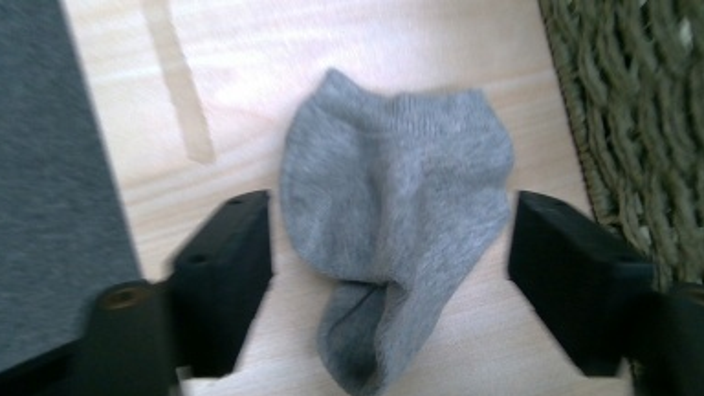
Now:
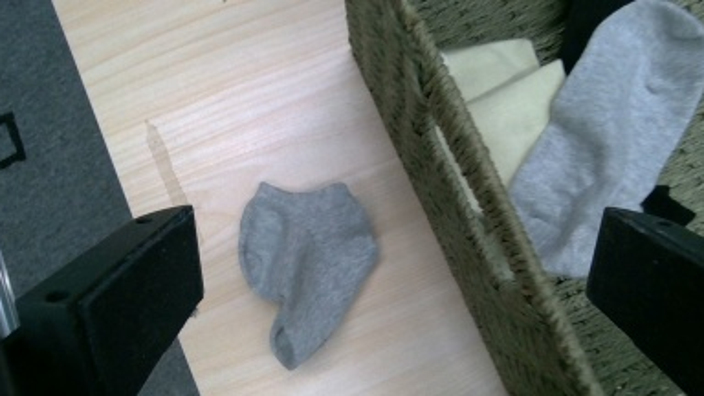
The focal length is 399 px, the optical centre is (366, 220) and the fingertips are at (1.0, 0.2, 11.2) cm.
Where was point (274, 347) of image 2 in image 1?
[324, 352]
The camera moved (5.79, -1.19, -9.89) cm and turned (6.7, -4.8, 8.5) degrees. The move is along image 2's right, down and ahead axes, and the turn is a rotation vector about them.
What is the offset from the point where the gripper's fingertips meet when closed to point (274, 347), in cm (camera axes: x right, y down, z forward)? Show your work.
Same point in image 1: (324, 352)
Lens distortion: small
Without the rotation = (324, 352) rotated by (-6.7, 4.8, -8.5) degrees = (381, 408)
Parallax in x = 381 - 274 = 107 px
Pixels from centre = 381 - 366 = 15 px
Depth = (focal length × move right - pixels from centre × move ahead) / parallax = (399 × 5.79 - 15 × (-9.89)) / 107 = (2310.21 - (-148.35)) / 107 = 2458.56 / 107 = 23.0 cm
Right of the camera = (x - centre x) × depth / focal length = (274 - 366) × 23.0 / 399 = -5.3 cm
Down from the camera = (y - centre y) × depth / focal length = (347 - 220) × 23.0 / 399 = 7.3 cm
From the fingertips = (right, down, depth) - fingertips = (-5.3, 7.3, 23.0) - (1.0, 0.2, 11.2) = (-6.3, 7.1, 11.8) cm
Between the fingers? no
